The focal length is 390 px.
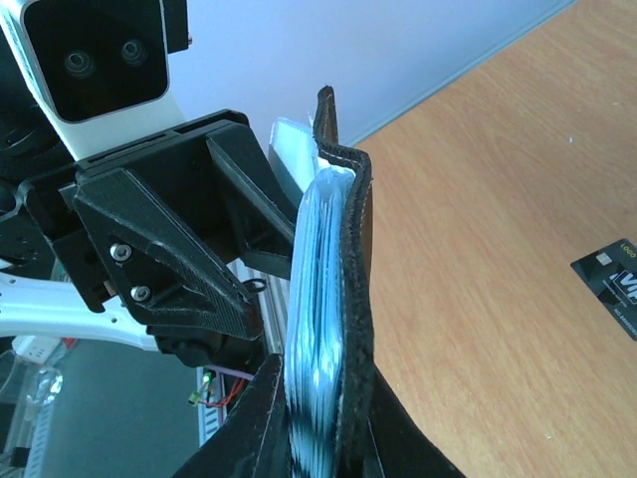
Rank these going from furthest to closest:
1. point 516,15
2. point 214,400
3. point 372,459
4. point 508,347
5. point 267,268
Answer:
1. point 516,15
2. point 214,400
3. point 508,347
4. point 267,268
5. point 372,459

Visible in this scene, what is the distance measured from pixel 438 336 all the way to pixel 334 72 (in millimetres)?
421

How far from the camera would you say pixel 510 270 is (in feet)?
1.33

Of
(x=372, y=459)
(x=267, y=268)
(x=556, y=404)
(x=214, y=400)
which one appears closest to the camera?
(x=372, y=459)

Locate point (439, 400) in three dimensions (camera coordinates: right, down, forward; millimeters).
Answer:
(120, 160, 379)

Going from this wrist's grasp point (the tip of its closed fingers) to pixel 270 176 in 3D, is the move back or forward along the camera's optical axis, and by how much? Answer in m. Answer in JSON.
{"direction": "forward", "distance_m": 0.055}

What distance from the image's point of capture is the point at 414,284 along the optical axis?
453mm

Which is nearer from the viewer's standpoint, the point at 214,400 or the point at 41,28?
the point at 41,28

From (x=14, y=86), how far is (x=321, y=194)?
0.17 meters

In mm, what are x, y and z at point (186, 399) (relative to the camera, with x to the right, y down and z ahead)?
(-179, 227, 540)

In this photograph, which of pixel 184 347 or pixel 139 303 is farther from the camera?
pixel 184 347

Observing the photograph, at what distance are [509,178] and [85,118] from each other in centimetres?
44.5

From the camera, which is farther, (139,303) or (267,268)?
(267,268)

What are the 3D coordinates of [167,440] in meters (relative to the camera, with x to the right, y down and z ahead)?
(-0.199, 0.275, 0.521)

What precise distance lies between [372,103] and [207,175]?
1.806ft

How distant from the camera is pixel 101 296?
17.0 centimetres

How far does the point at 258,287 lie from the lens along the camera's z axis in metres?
0.57

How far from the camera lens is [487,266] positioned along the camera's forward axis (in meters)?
0.42

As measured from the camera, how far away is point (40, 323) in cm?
38.8

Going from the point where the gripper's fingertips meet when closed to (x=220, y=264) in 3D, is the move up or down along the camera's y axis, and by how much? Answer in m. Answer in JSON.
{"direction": "up", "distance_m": 0.025}

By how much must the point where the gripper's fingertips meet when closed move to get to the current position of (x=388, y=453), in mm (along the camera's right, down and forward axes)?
(9, -4, -42)

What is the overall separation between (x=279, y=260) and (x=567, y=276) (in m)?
0.34

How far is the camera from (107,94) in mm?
138

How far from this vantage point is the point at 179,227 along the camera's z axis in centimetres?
12.5

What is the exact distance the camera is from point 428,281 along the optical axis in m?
0.45

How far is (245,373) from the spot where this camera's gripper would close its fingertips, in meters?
0.43

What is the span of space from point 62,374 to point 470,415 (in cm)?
72.3
